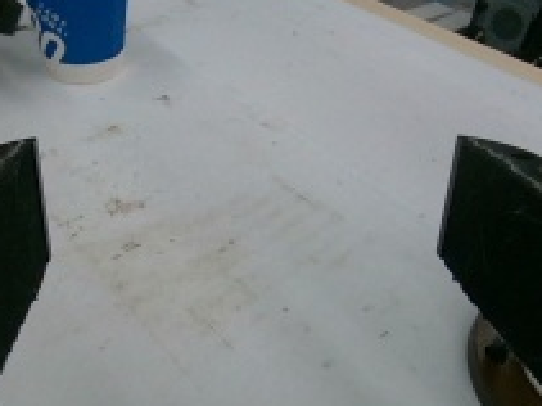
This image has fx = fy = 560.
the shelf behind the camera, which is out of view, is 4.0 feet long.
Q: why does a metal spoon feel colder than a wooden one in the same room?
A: metal conducts heat away from your hand faster than wood does.
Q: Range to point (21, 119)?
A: 0.352 meters
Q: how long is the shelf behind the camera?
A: 4.0 feet
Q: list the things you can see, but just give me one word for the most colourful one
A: cup
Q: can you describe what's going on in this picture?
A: a gripper's two dark jaws reach in from the left and right over a white, smudged surface. a blue and white paper cup sits near the top left, and a round brownish object is partly hidden behind the right jaw. some dark equipment shows past the edge of the table at the top right.
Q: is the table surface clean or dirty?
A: it's dirty, with brownish smudges and specks scattered across it.
